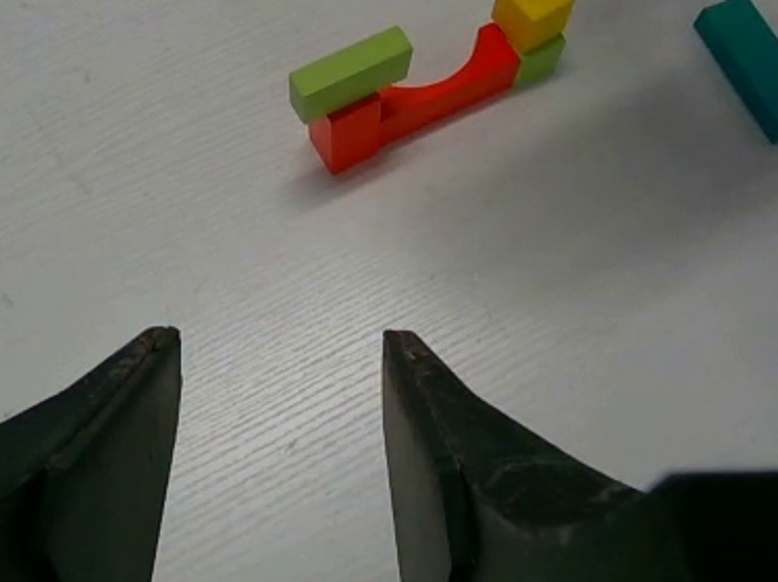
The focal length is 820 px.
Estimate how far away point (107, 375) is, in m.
0.117
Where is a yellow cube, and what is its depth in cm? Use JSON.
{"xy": [537, 7], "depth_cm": 35.8}
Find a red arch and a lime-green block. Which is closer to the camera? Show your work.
Red arch: at (421, 104), depth ≈ 37.4 cm
Lime-green block: at (352, 69), depth ≈ 32.5 cm
Compare the depths: 32.5 < 37.4
Answer: lime-green block
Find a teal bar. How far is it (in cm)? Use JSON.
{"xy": [764, 67], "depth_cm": 38.7}
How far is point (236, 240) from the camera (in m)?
0.377
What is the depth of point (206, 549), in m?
0.328
